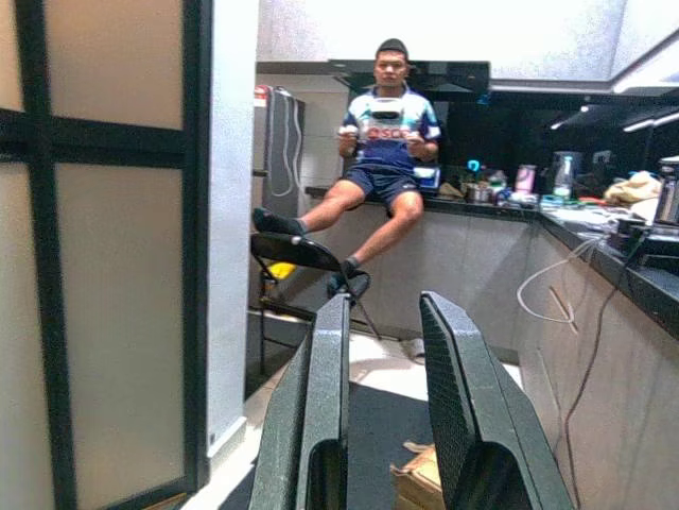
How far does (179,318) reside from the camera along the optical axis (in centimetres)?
105.3

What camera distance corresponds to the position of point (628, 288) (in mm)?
804

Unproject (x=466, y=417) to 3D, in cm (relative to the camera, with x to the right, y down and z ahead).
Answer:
(2.1, 2.8, 7.3)

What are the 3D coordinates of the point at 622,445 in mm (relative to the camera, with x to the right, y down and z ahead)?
(498, 347, 756)

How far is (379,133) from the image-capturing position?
1.93 meters

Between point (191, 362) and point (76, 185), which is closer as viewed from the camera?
point (76, 185)

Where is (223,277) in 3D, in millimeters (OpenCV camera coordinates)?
(-309, 77, 1145)

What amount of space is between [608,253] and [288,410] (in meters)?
1.03

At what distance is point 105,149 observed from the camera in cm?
87.9

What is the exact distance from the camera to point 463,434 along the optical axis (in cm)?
7.3

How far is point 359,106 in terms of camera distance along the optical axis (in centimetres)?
196.7

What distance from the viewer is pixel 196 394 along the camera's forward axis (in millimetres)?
1114

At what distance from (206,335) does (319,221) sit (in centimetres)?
69.6

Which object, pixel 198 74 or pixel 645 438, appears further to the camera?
pixel 198 74

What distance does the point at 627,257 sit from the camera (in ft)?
2.75

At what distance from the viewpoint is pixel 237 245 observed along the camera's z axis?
1.18m

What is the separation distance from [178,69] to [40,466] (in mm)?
883

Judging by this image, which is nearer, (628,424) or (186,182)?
(628,424)

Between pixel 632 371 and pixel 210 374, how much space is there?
95.8 cm

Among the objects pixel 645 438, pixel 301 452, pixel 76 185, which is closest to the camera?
pixel 301 452

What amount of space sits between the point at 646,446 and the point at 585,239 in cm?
57.7

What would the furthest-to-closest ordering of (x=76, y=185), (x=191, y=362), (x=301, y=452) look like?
(x=191, y=362) → (x=76, y=185) → (x=301, y=452)
